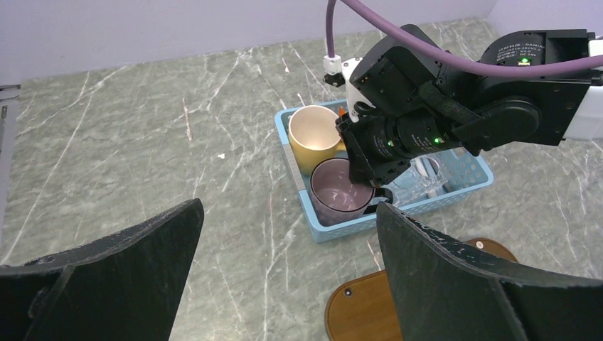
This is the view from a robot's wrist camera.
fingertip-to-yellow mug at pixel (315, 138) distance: 326 millimeters
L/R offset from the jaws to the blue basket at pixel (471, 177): 281 millimeters to the right
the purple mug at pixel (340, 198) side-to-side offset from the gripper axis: 62 millimeters to the right
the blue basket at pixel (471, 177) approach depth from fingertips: 228 millimeters
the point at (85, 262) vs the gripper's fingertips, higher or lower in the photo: lower
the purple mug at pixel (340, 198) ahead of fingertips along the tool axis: 176 millimeters
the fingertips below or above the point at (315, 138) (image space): below
